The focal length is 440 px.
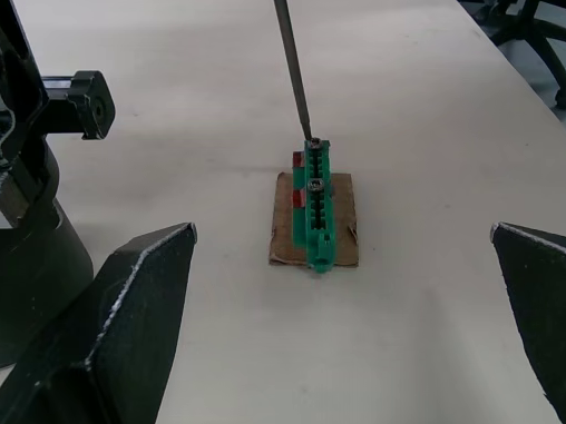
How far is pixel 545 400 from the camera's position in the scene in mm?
99

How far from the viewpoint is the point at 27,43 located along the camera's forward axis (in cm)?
8.1

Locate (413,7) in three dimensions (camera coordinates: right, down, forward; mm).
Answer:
(78, -122, 254)

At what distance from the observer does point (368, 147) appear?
0.164 metres

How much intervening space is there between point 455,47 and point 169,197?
0.165 meters

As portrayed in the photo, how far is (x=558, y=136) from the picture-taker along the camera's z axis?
0.167 m

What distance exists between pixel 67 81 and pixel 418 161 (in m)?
0.115

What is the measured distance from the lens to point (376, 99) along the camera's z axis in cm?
18.7

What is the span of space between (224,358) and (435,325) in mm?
55

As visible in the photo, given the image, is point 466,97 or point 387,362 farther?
point 466,97

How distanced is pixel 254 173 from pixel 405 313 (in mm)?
72

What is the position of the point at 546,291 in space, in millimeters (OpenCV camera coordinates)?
(48, 14, 77)

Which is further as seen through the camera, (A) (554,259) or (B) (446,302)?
(B) (446,302)

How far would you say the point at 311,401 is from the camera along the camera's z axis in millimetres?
102

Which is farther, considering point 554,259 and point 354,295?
point 354,295

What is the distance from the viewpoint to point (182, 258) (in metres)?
0.094

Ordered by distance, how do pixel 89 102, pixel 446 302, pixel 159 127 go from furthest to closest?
pixel 159 127
pixel 446 302
pixel 89 102

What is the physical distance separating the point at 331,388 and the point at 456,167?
0.305 feet

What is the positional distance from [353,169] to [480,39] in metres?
0.130

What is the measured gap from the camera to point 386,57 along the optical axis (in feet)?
0.703

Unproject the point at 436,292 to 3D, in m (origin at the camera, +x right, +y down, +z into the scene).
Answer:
(0.043, 0.022, 0.121)

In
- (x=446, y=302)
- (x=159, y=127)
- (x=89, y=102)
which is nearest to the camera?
(x=89, y=102)

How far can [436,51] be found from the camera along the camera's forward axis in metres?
0.217
